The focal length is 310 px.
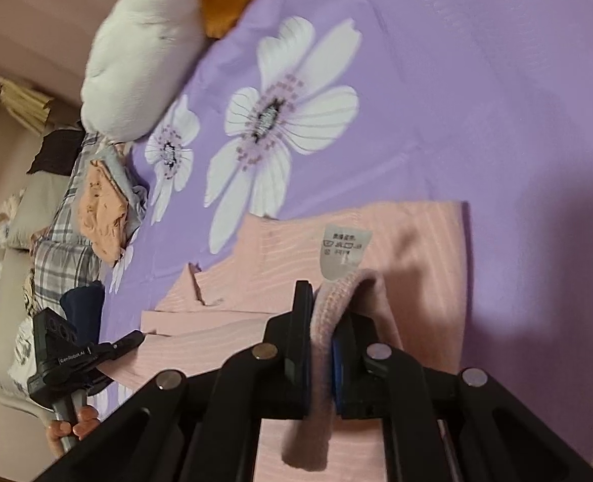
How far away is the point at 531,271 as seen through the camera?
0.322 feet

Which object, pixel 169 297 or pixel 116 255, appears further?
pixel 116 255

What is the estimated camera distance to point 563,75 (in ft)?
0.306

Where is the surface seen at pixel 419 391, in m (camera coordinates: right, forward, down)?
(0.029, 0.065, 0.037)

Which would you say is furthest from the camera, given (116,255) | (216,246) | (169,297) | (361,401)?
(116,255)

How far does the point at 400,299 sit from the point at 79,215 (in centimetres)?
86.7

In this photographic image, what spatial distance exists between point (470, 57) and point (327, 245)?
0.471 ft

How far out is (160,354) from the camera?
0.287m

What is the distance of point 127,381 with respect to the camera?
0.954ft

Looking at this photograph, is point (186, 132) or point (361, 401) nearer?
point (361, 401)

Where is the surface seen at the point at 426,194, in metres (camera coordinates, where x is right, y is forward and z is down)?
(0.067, 0.148, -0.023)

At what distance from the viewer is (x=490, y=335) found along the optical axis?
10.5cm

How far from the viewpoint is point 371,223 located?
0.500 ft

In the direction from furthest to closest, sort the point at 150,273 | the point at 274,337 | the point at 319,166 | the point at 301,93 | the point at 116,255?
the point at 116,255 → the point at 150,273 → the point at 301,93 → the point at 319,166 → the point at 274,337

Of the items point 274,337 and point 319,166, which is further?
point 319,166

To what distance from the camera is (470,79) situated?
13.9 cm

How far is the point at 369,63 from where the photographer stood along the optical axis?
210 mm

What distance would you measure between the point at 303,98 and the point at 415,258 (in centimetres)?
20.2

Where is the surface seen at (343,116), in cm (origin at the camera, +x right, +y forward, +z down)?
(3.4, 21.7, -9.3)

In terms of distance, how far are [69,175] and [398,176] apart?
1.613m

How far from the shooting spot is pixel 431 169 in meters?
0.149

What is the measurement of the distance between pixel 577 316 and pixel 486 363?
42 millimetres

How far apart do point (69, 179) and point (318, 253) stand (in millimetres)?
1571
